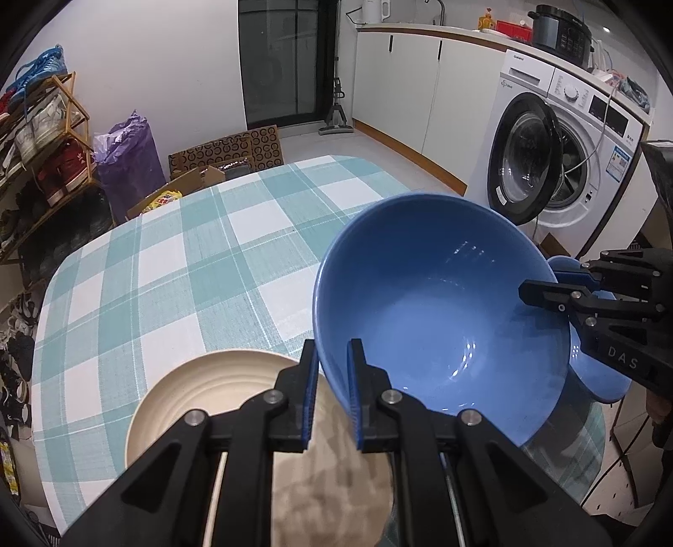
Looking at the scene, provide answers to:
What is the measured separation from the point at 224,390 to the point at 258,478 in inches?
6.36

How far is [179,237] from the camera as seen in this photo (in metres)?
0.323

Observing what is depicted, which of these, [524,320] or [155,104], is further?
[155,104]

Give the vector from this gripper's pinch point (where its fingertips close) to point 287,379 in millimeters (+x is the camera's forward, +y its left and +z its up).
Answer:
(-39, 18, -3)

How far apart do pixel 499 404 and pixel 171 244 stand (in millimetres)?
413

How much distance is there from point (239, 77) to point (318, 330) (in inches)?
43.87

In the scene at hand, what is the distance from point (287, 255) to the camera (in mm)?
303

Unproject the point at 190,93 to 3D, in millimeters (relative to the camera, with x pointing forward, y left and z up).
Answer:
(695, 565, 728)

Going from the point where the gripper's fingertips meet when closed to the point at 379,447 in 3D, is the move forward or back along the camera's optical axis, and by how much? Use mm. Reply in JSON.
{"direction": "back", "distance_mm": 66}

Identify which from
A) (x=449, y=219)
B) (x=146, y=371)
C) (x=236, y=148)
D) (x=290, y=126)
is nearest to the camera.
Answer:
(x=449, y=219)

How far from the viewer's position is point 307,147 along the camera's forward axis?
1.547m

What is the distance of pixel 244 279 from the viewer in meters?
0.278

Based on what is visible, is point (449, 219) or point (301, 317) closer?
point (449, 219)

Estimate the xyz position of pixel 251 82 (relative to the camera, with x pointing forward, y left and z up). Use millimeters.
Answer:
(1270, 547, 1290)

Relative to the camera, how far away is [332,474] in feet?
0.476

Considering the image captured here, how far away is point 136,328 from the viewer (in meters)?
0.228

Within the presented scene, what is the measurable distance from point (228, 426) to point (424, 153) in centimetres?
159.3

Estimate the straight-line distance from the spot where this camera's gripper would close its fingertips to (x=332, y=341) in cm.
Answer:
0.3

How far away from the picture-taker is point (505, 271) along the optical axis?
16.9 centimetres

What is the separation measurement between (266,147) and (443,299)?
1071mm

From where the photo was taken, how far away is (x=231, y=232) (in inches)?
12.92

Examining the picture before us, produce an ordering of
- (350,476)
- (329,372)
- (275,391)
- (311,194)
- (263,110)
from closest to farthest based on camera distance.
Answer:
(275,391), (329,372), (350,476), (311,194), (263,110)

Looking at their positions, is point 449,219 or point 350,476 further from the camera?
point 449,219

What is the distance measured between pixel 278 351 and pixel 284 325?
28mm

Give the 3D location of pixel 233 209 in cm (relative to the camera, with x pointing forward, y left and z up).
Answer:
(36.1, 15.3, 10.6)

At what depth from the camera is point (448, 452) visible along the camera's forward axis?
0.062m

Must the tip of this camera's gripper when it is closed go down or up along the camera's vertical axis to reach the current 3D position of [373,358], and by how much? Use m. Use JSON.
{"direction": "down", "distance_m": 0.023}
